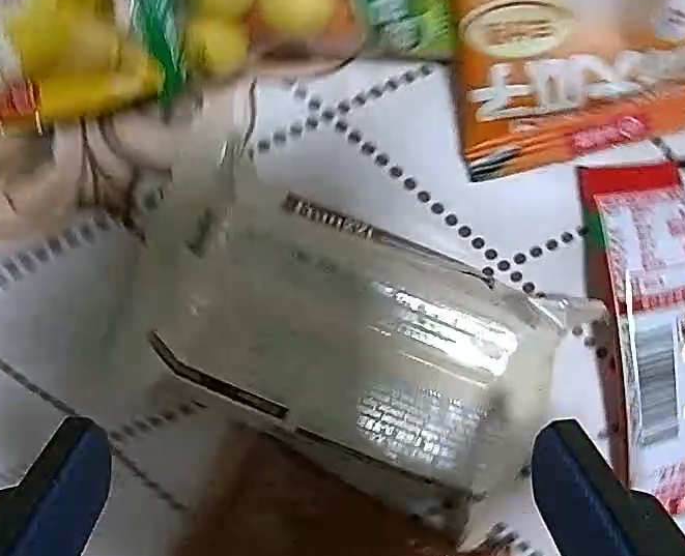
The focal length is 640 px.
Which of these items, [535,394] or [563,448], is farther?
[535,394]

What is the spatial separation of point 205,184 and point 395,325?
0.194 ft

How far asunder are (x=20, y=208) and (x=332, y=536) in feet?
0.395

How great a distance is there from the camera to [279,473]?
0.157 meters

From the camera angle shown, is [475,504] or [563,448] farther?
[475,504]

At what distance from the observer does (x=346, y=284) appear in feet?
0.490

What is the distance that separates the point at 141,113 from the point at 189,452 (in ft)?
0.301

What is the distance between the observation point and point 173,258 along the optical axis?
15.8 centimetres

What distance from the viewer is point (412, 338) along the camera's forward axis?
0.148m

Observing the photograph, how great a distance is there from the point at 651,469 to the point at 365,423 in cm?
8.4

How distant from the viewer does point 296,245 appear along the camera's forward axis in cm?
15.1

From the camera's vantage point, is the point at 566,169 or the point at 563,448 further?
the point at 566,169

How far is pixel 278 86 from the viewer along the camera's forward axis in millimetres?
158

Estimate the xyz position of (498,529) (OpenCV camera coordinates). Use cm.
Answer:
(4.2, 6.7, 15.8)

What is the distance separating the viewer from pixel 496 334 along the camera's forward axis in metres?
0.148

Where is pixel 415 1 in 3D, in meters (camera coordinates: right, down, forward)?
(0.019, -0.071, 0.153)

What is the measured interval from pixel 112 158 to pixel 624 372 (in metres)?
0.146

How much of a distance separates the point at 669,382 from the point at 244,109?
0.444ft

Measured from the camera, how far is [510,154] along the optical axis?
0.523 ft

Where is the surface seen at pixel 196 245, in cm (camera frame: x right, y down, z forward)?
(-3.6, -0.8, 15.5)

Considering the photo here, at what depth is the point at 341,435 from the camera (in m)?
0.149
